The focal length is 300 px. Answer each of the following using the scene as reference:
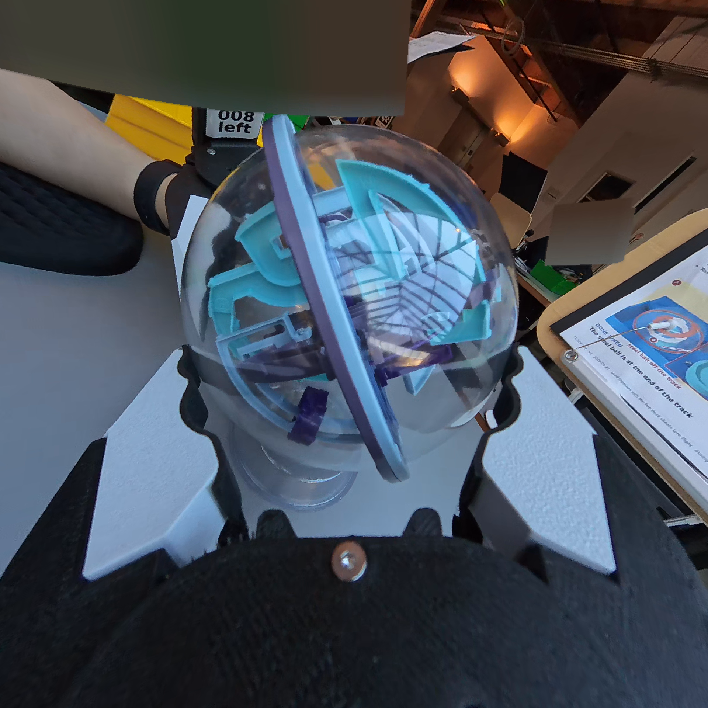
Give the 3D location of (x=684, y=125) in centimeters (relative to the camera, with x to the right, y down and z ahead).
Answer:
(367.7, -254.4, 330.8)

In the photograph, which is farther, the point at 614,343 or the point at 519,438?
the point at 614,343

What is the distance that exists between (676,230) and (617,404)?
8.42 inches

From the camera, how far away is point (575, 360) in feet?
1.061

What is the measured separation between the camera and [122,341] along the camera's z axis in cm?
23.1

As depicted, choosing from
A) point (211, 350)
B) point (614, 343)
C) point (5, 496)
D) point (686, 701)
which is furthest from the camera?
point (614, 343)

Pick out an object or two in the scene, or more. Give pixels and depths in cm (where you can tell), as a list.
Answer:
- stand (294, 486): 22.0 cm
- ball (349, 299)

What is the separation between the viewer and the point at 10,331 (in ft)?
0.642

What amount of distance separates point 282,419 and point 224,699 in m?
0.068

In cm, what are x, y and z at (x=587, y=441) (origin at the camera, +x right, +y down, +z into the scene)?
(6.0, 2.3, 7.6)

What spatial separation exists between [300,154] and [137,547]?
10.7cm

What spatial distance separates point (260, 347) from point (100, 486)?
0.051m

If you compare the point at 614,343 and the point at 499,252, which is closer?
the point at 499,252

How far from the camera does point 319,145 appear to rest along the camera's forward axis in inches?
3.85

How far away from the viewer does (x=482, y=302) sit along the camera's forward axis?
100 mm

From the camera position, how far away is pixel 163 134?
33.1 centimetres

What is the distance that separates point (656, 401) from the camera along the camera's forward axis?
285 millimetres

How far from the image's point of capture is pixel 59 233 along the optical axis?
247 mm
